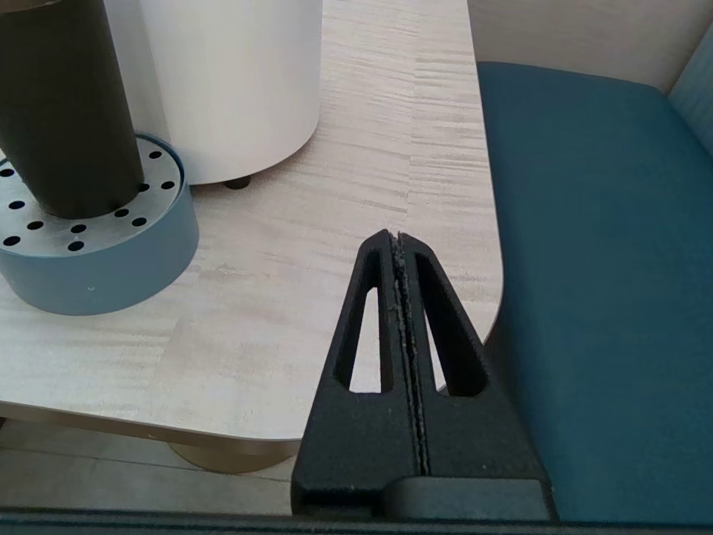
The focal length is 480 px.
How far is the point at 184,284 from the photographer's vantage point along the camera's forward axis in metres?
0.295

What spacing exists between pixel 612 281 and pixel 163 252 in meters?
0.656

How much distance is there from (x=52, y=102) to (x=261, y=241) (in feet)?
0.476

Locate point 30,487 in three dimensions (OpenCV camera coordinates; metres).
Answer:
(-0.656, 0.444, 0.939)

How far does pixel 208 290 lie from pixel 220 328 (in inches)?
1.22

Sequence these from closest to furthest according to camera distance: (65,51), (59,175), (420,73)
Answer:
(65,51)
(59,175)
(420,73)

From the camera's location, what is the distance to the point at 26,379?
0.243m

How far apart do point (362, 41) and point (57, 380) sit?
47.9 centimetres

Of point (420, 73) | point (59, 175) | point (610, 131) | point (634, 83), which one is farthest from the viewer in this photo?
point (634, 83)

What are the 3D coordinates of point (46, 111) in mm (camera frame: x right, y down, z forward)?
(-142, -72, 214)

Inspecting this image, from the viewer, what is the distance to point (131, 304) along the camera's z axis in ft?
0.921

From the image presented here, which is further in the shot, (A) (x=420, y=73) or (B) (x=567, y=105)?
(B) (x=567, y=105)

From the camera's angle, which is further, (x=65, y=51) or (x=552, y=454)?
(x=552, y=454)

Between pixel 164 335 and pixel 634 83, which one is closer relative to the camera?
pixel 164 335

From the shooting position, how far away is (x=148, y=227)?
0.259 metres

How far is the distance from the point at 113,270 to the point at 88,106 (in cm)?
8.6

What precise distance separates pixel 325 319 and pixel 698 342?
60.4 centimetres

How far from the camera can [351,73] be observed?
0.501m

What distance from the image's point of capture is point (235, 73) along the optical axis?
298mm

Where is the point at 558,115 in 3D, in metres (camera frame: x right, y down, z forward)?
(0.434, -0.326, 1.026)

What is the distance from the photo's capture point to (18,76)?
200mm

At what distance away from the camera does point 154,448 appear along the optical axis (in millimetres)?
997

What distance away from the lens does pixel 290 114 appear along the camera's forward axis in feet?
1.150
